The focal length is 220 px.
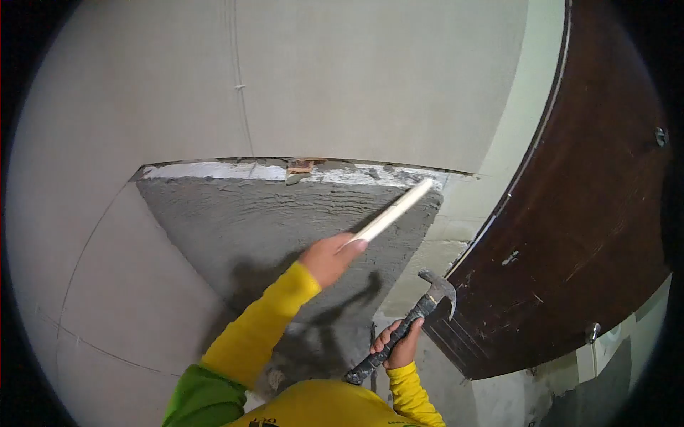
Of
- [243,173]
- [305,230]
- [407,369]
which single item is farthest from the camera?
[305,230]

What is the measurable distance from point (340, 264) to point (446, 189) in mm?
377

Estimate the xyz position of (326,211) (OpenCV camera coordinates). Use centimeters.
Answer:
(-4.0, -0.9, 52.0)

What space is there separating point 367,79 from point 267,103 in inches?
7.71

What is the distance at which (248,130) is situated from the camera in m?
0.41

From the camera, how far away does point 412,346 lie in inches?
14.77

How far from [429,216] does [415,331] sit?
28.2cm

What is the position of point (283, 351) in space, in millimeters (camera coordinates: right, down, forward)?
(-417, 942, 1278)

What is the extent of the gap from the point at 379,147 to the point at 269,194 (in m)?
0.27

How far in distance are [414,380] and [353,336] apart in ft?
3.69

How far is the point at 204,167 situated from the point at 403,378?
2.227 feet

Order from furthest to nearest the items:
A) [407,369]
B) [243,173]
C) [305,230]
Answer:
[305,230] > [243,173] > [407,369]

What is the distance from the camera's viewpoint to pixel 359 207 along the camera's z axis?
0.50m

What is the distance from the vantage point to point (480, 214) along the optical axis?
0.61 meters

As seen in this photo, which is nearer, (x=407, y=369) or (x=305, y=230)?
(x=407, y=369)

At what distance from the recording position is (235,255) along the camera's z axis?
0.71 meters

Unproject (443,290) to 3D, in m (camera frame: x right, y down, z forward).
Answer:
(0.203, 0.153, 0.398)

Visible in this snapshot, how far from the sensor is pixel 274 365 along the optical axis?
116.0 centimetres

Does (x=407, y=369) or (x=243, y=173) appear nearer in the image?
(x=407, y=369)

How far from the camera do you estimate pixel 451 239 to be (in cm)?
71.2

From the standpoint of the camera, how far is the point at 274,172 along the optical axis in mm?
480

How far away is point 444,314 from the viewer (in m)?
1.08
